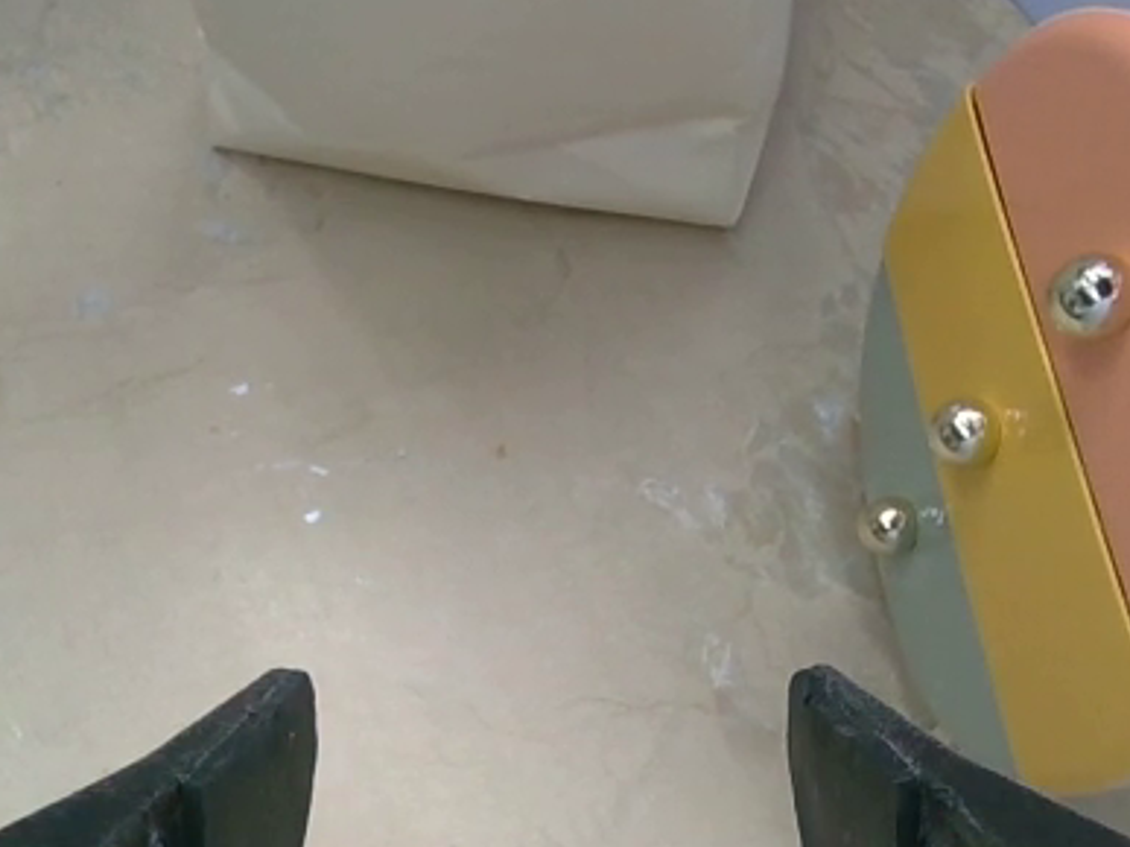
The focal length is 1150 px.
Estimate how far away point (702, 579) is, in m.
0.492
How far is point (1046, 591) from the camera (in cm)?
34.3
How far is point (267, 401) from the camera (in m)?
0.510
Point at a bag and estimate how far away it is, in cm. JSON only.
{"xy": [512, 24], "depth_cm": 45.1}
